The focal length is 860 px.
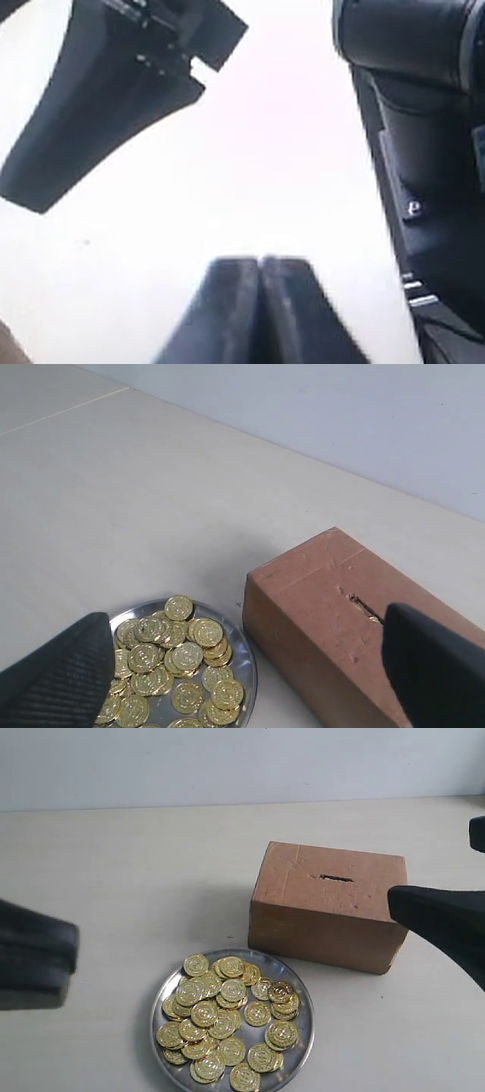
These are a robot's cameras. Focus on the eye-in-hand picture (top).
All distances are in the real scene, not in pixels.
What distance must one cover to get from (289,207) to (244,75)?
15.9cm

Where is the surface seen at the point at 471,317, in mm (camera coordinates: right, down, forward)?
(144, 84, 551)

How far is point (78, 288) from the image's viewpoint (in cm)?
65.3

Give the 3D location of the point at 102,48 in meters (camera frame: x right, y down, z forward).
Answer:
(-0.050, -0.047, 0.303)

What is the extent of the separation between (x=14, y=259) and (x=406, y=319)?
1.036 ft

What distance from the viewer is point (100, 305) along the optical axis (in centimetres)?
63.5

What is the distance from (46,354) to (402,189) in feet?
0.89

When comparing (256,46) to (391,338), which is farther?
(256,46)

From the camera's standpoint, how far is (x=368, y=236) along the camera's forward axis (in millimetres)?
597

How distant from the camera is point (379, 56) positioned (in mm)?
487

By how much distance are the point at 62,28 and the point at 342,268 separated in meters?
0.44

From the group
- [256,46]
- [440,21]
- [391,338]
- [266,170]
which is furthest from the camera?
[256,46]

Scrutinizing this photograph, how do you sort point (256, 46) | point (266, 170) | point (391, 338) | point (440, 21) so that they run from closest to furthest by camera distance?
point (440, 21), point (391, 338), point (266, 170), point (256, 46)

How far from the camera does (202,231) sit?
2.122 ft

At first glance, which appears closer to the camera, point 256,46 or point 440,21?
point 440,21

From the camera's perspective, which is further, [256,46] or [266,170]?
[256,46]

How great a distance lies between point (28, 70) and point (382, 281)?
44.7 cm

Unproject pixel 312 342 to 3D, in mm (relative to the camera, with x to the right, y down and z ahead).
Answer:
(7, 17, 93)

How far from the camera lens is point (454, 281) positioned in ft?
1.78

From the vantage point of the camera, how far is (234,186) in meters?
0.67

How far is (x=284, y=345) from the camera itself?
0.306 feet

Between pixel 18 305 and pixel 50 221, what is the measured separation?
3.00 inches

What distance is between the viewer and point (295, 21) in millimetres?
770
